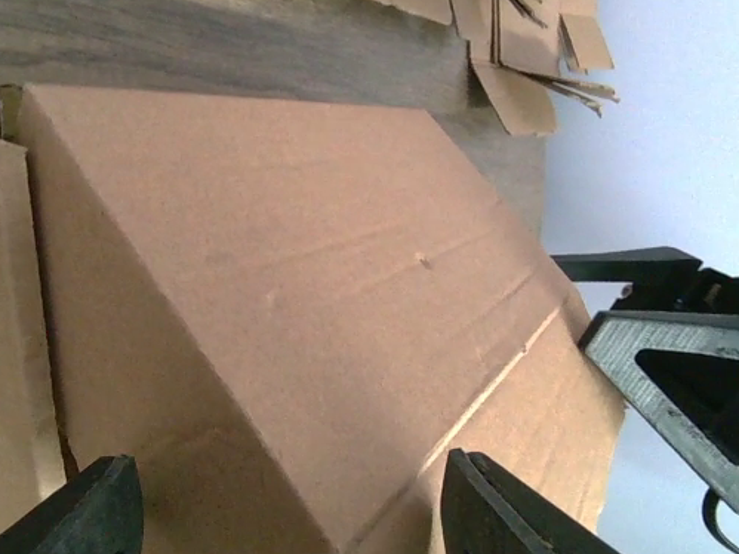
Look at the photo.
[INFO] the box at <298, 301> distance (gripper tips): 3.4 cm
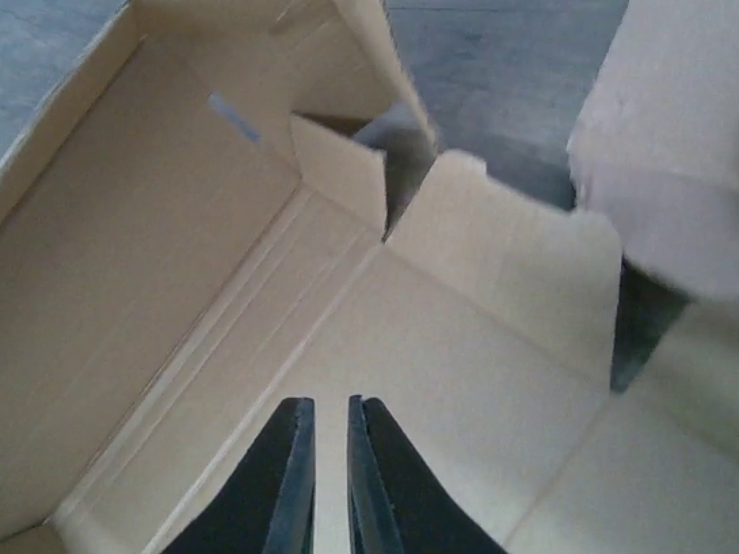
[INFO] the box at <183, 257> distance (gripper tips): 12.5 cm
